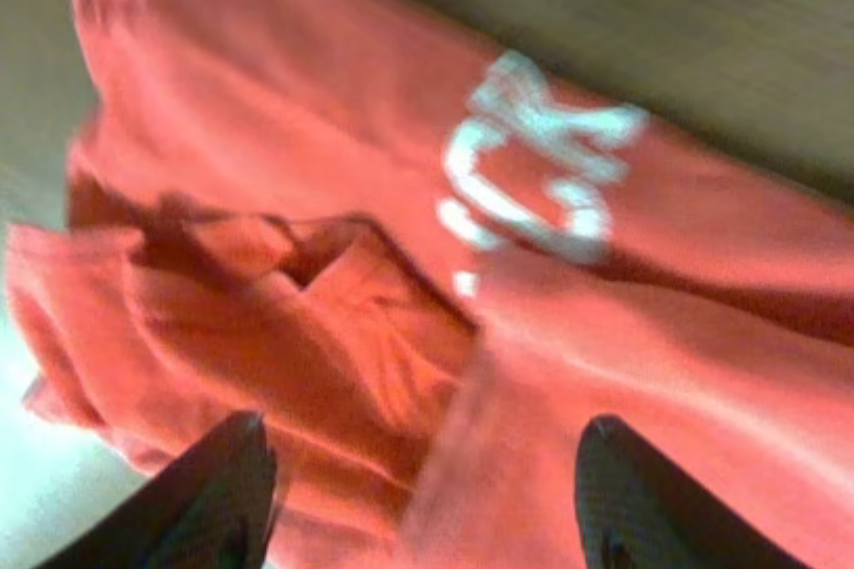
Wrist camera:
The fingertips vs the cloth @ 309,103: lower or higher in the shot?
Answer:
The fingertips are lower in the shot.
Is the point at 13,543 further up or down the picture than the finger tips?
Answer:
In the picture, the point at 13,543 appears further down.
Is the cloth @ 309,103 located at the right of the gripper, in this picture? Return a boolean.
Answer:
False
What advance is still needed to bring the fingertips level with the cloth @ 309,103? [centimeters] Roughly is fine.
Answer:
10 centimeters ahead.
